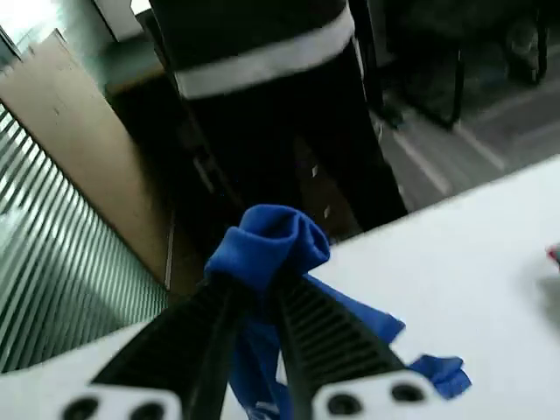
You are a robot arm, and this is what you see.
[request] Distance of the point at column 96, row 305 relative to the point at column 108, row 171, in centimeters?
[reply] 64.2
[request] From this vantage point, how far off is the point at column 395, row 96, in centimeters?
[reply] 212.5
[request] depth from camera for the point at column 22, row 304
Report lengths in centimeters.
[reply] 84.5
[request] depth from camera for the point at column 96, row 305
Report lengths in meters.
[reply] 1.093
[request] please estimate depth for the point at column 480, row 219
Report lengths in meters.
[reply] 0.520
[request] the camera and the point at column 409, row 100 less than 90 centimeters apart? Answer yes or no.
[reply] no
